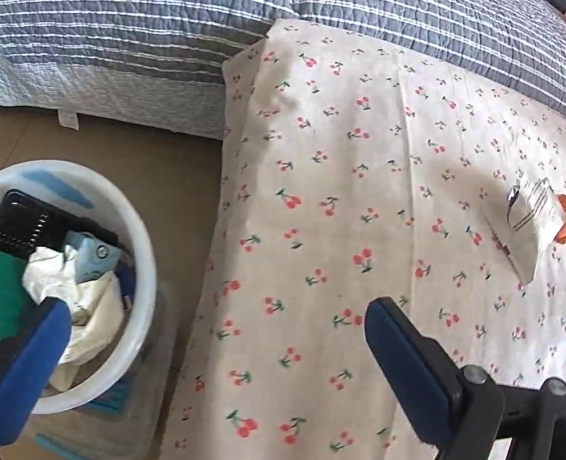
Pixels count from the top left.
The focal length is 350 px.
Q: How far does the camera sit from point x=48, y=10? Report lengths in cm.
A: approx. 32.6 centimetres
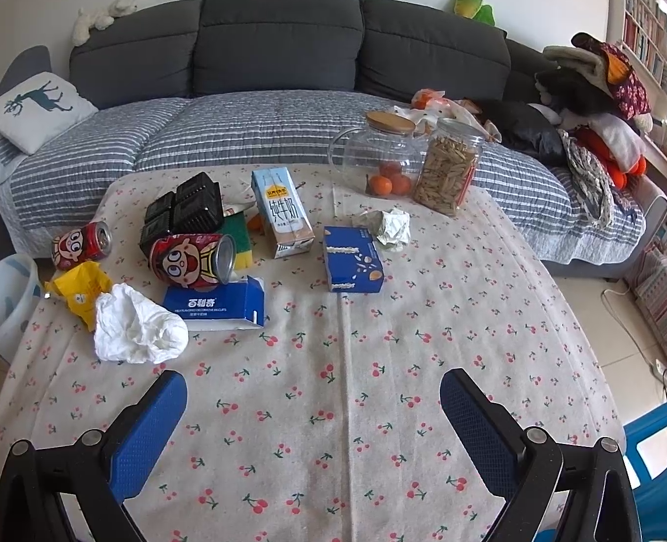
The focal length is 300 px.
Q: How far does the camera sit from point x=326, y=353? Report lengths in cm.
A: approx. 27.1 centimetres
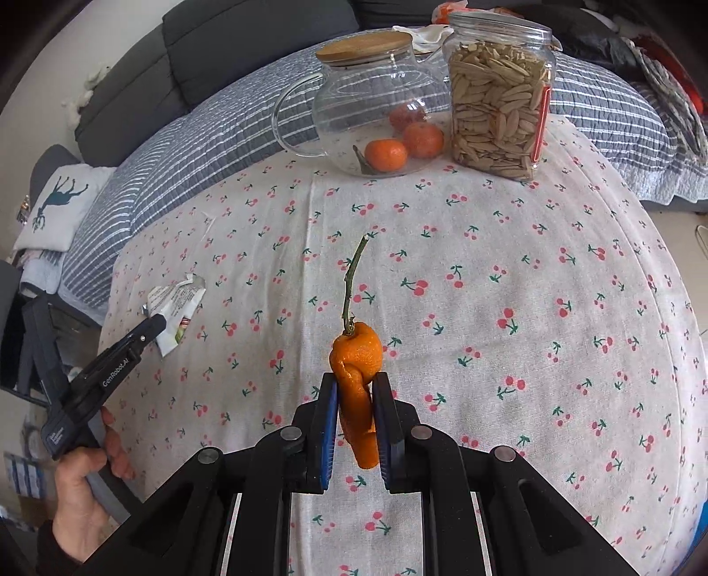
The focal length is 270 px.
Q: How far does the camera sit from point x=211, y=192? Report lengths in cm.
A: approx. 30.7 centimetres
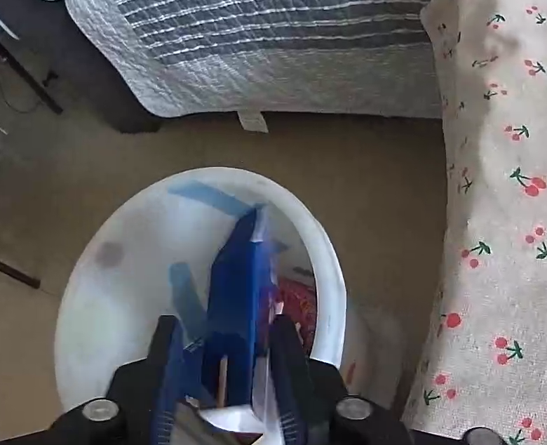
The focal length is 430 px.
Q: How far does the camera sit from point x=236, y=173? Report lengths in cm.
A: approx. 24.8 centimetres
